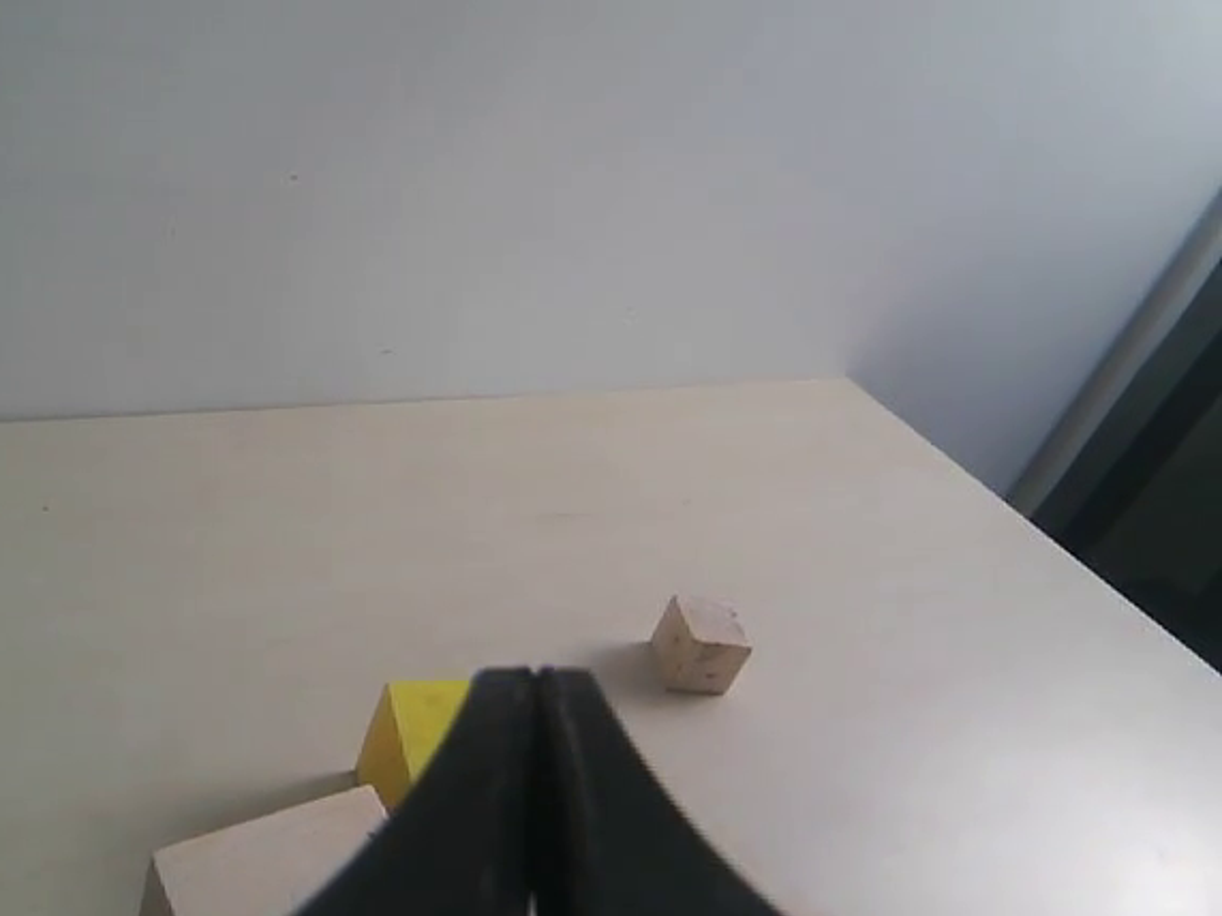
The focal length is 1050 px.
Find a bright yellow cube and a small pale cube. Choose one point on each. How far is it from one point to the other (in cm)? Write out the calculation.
Bright yellow cube: at (411, 733), depth: about 44.0 cm
Small pale cube: at (700, 647), depth: about 59.4 cm
Difference across the image: about 14.5 cm
Depth difference = 59.4 - 44.0 = 15.4 cm
Distance = sqrt(difference across the image^2 + depth difference^2) = sqrt(14.5^2 + 15.4^2) = 21.2 cm
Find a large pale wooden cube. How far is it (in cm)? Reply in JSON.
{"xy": [249, 887], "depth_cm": 34.5}
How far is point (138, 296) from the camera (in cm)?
62.0
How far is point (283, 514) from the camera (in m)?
0.634
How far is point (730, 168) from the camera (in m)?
0.806
